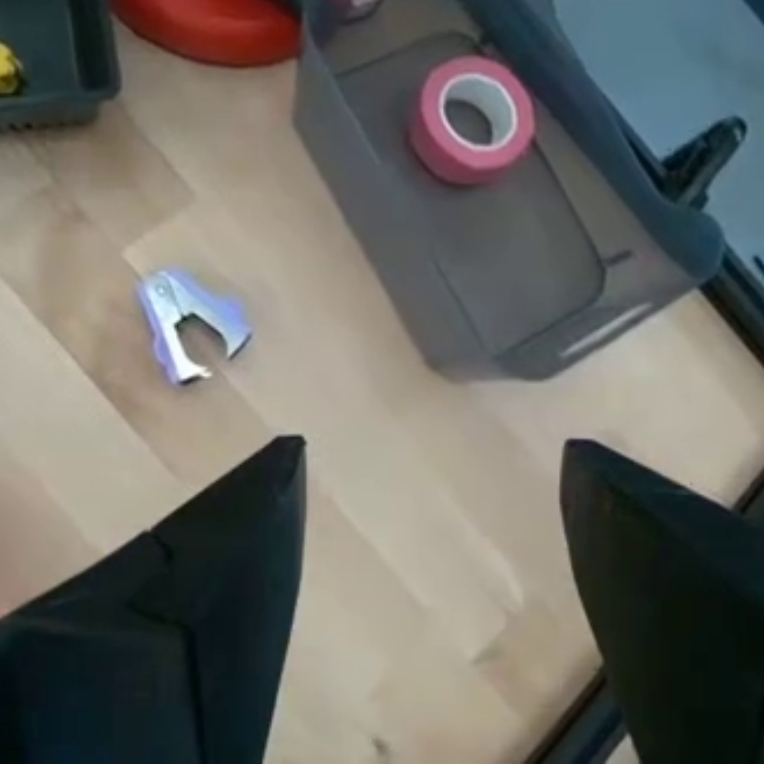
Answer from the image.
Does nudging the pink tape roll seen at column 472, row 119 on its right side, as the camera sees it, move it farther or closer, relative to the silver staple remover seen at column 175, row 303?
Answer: closer
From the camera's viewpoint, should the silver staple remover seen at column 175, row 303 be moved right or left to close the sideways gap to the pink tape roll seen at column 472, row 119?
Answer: right
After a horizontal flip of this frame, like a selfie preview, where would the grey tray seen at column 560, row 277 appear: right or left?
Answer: left
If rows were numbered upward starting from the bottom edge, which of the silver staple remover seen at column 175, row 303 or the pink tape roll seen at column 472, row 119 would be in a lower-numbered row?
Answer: the silver staple remover
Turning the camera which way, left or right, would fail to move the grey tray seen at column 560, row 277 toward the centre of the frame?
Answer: left
